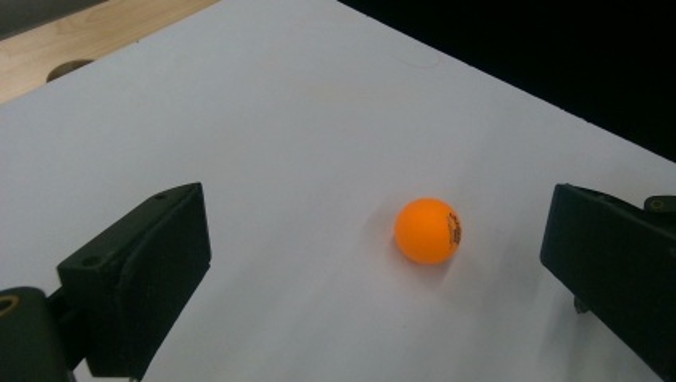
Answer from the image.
Quick one: is the ball at x=428, y=231 under 0.023 m wide?
no
